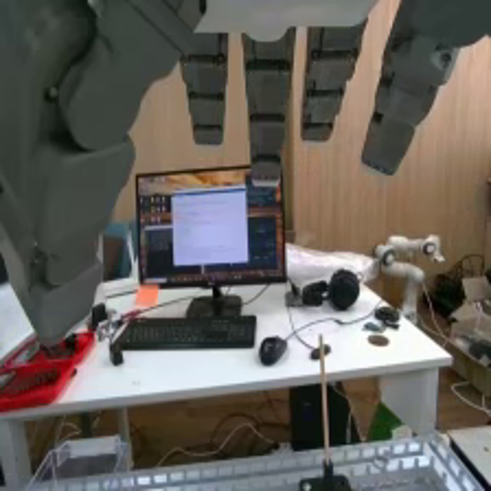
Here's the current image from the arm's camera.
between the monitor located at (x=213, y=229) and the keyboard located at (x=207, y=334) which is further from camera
monitor
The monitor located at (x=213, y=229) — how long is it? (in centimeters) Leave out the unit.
54
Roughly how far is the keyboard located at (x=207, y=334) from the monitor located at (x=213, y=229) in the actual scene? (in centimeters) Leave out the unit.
29
